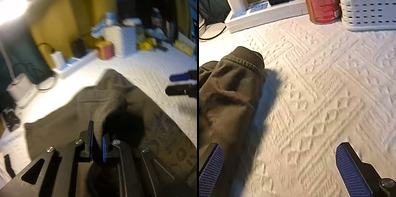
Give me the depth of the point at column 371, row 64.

approximately 200 mm

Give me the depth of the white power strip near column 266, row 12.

approximately 306 mm

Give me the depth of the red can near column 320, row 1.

approximately 249 mm

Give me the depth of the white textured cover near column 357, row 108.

approximately 169 mm

